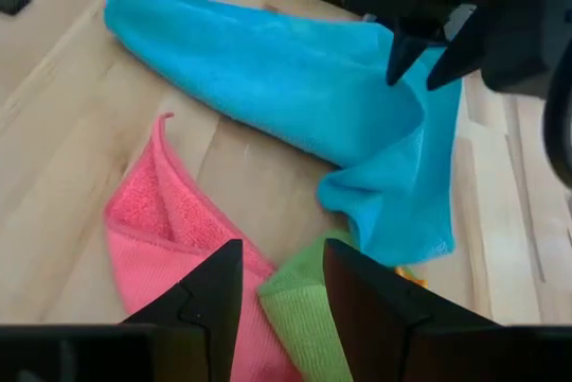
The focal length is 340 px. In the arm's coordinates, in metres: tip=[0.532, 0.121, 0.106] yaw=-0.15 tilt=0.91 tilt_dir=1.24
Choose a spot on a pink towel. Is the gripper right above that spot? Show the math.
Pink towel: at (165, 222)
Going straight down, the gripper lands at: (230, 317)
Error right in the image ≈ -0.044 m
Error up in the image ≈ 0.051 m
Image right, in the arm's axes = (cos(yaw), sin(yaw)) = (cos(-0.15), sin(-0.15)) = (0.989, -0.149)
Image up, in the arm's axes = (-sin(yaw), cos(yaw)) = (0.149, 0.989)
Move = error right * image right + error up * image up = -0.044 * (0.989, -0.149) + 0.051 * (0.149, 0.989) = (-0.036, 0.057) m
New position = tip + move = (0.532, 0.121) + (-0.036, 0.057) = (0.496, 0.178) m
Length of the move = sqrt((-0.036)^2 + 0.057^2) = 0.067 m
Lined up (within 0.02 m)? 0.067 >= 0.02, so no
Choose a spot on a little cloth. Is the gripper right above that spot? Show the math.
Little cloth: at (292, 293)
Going straight down, the gripper lands at: (230, 317)
Error right in the image ≈ 0.025 m
Error up in the image ≈ 0.007 m
Image right, in the arm's axes = (cos(yaw), sin(yaw)) = (cos(-0.15), sin(-0.15)) = (0.989, -0.149)
Image up, in the arm's axes = (-sin(yaw), cos(yaw)) = (0.149, 0.989)
Move = error right * image right + error up * image up = 0.025 * (0.989, -0.149) + 0.007 * (0.149, 0.989) = (0.026, 0.003) m
New position = tip + move = (0.532, 0.121) + (0.026, 0.003) = (0.558, 0.124) m
Length of the move = sqrt(0.026^2 + 0.003^2) = 0.026 m
Lined up (within 0.02 m)? 0.026 >= 0.02, so no
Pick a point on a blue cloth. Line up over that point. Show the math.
Blue cloth: at (285, 70)
Going straight down, the gripper lands at: (230, 317)
Error right in the image ≈ 0.032 m
Error up in the image ≈ 0.188 m
Image right, in the arm's axes = (cos(yaw), sin(yaw)) = (cos(-0.15), sin(-0.15)) = (0.989, -0.149)
Image up, in the arm's axes = (-sin(yaw), cos(yaw)) = (0.149, 0.989)
Move = error right * image right + error up * image up = 0.032 * (0.989, -0.149) + 0.188 * (0.149, 0.989) = (0.060, 0.181) m
New position = tip + move = (0.532, 0.121) + (0.060, 0.181) = (0.592, 0.302) m
Length of the move = sqrt(0.060^2 + 0.181^2) = 0.191 m
Lined up before moving (within 0.02 m)? 0.191 >= 0.02, so no
